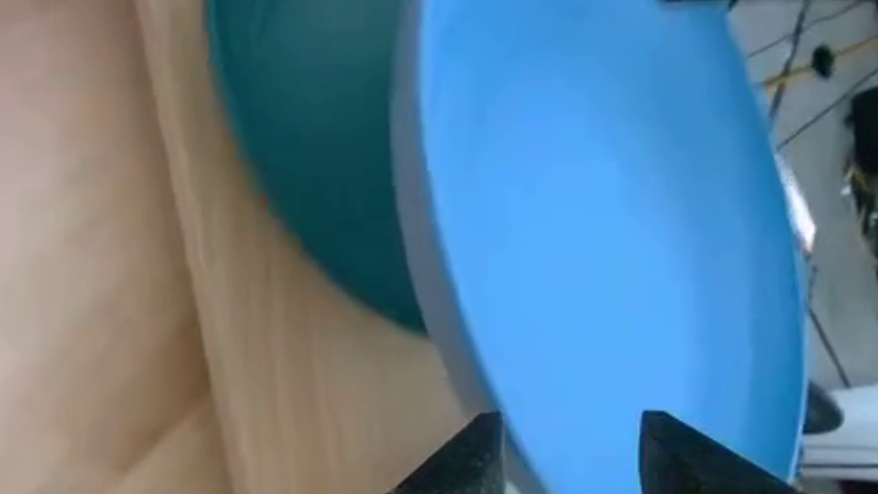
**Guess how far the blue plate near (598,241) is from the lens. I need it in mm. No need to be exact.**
218 millimeters or so.

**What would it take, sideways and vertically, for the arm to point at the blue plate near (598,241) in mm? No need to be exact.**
Move 16 millimeters to the right and 5 millimeters up.

